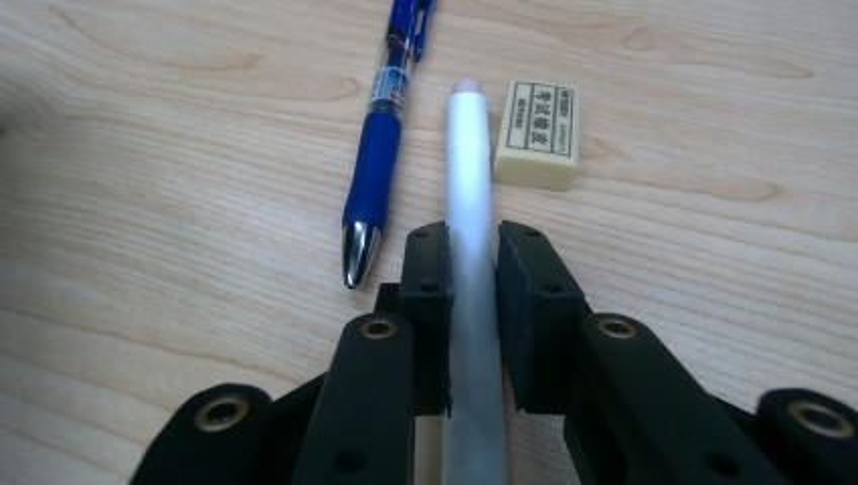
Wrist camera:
Query: Do you know how wide the small eraser is (cm)? Reply in plain English.
Result: Measured across, the small eraser comes to 2.2 cm.
Query: From this vantage point, how far off is the white pen at (x=474, y=437) (cm)? Reply in plain English.
Result: Measured from the camera, the white pen at (x=474, y=437) is 7.7 cm away.
Query: How much distance separates the camera from the small eraser (cm)? Reply in plain English.
Result: The z-distance from the camera to the small eraser is 12.3 cm.
